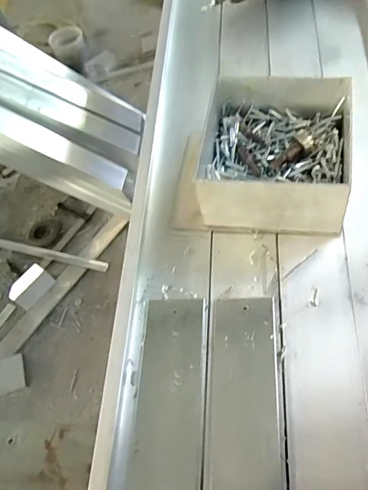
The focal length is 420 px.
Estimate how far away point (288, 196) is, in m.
0.423
